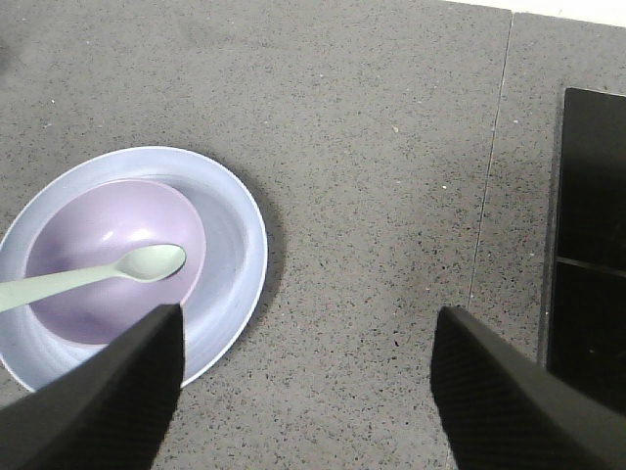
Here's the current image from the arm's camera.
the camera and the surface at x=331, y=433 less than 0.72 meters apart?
yes
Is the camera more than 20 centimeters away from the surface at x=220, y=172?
yes
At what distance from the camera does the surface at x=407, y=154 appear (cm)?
46.3
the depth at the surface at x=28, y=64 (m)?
0.555
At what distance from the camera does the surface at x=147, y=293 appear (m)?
0.397
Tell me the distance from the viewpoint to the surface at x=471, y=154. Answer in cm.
45.9
